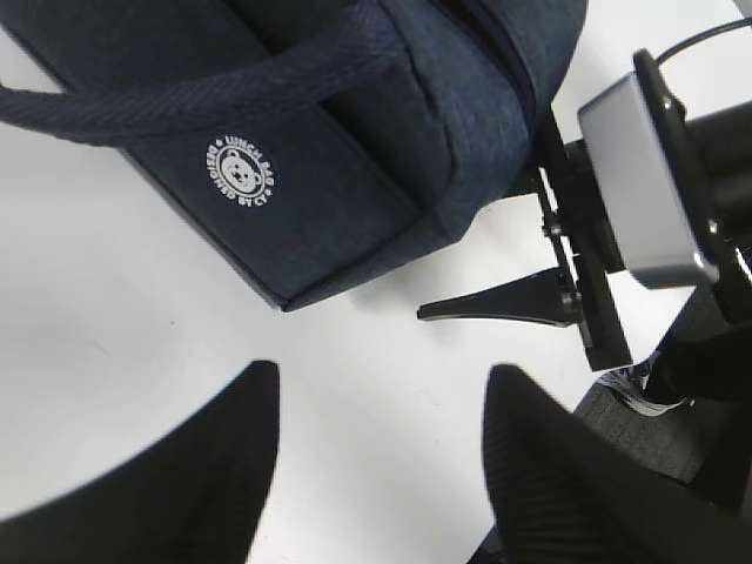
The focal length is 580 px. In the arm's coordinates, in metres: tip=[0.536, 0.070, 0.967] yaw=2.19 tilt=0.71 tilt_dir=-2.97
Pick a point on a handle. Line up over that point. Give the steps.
Handle: pixel (361, 44)
Going straight down, the gripper lands at: (244, 416)
Error right in the picture: about -0.005 m (measured parallel to the ground, though from here the point appears right of the landing spot)
Error up in the picture: about 0.091 m
Picture right, in the arm's axes = (cos(yaw), sin(yaw)) = (cos(2.19), sin(2.19)) = (-0.580, 0.814)
Picture up, in the arm's axes = (-sin(yaw), cos(yaw)) = (-0.814, -0.580)
Move = error right * picture right + error up * picture up = -0.005 * (-0.580, 0.814) + 0.091 * (-0.814, -0.580) = (-0.071, -0.057) m
New position = tip + move = (0.536, 0.070) + (-0.071, -0.057) = (0.465, 0.013) m
Length of the move = sqrt((-0.071)^2 + (-0.057)^2) = 0.091 m
Already lined up (within 0.02 m)? 0.091 >= 0.02, so no
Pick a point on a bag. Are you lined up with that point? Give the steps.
Bag: pixel (335, 138)
Going straight down, the gripper lands at: (244, 416)
Error right in the picture: about 0.006 m
Error up in the picture: about 0.096 m
Picture right, in the arm's axes = (cos(yaw), sin(yaw)) = (cos(2.19), sin(2.19)) = (-0.580, 0.814)
Picture up, in the arm's axes = (-sin(yaw), cos(yaw)) = (-0.814, -0.580)
Move = error right * picture right + error up * picture up = 0.006 * (-0.580, 0.814) + 0.096 * (-0.814, -0.580) = (-0.082, -0.051) m
New position = tip + move = (0.536, 0.070) + (-0.082, -0.051) = (0.454, 0.019) m
Length of the move = sqrt((-0.082)^2 + (-0.051)^2) = 0.097 m
Lined up (within 0.02 m)? 0.097 >= 0.02, so no
